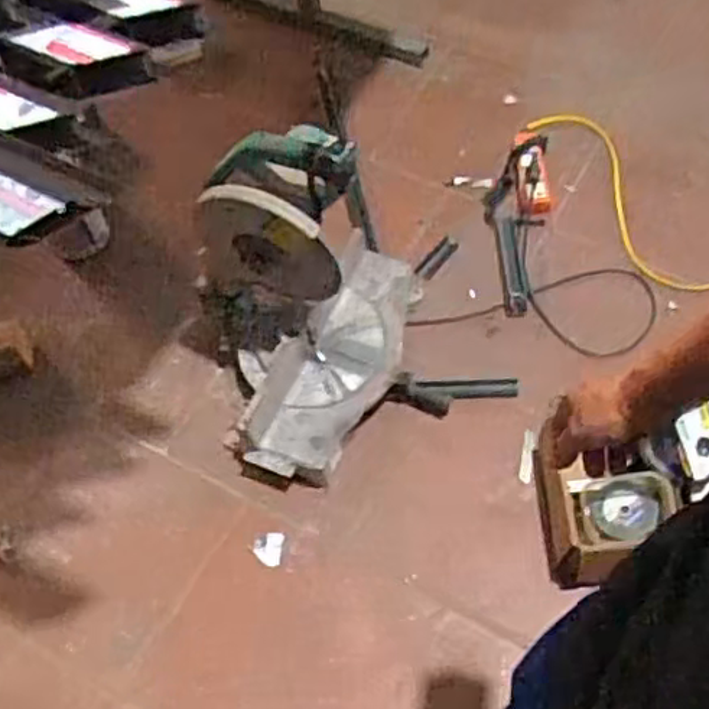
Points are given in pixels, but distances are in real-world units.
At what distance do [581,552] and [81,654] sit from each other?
0.855 metres

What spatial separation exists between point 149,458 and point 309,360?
35.5cm

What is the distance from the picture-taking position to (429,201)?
1.781m

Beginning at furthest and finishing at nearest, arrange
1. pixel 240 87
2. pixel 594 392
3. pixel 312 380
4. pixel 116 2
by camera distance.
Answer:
pixel 240 87
pixel 312 380
pixel 116 2
pixel 594 392

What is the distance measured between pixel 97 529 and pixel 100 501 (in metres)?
0.051

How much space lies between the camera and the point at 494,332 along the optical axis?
1.649 m

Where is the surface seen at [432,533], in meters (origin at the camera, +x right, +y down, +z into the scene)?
(0.137, 0.313, 1.466)

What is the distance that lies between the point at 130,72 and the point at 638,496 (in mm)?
947

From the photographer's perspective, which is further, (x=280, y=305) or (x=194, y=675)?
(x=280, y=305)

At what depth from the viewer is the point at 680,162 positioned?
1976 mm

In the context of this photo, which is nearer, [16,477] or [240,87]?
[16,477]

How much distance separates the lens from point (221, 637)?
141.6 centimetres

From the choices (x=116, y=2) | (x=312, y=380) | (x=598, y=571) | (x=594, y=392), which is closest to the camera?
(x=594, y=392)

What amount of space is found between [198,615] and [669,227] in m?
1.402

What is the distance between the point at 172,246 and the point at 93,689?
0.958 m

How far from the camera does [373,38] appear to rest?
194.1 cm

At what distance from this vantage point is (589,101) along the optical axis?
6.364 ft

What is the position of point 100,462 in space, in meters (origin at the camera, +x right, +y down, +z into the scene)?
(-0.472, 0.202, 1.584)

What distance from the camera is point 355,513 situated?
4.826 feet

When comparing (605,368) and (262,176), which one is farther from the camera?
(605,368)

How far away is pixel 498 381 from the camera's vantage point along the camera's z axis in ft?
5.195

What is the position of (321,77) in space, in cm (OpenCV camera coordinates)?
(-6.9, -58.1, 186.6)

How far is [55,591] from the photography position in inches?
58.84
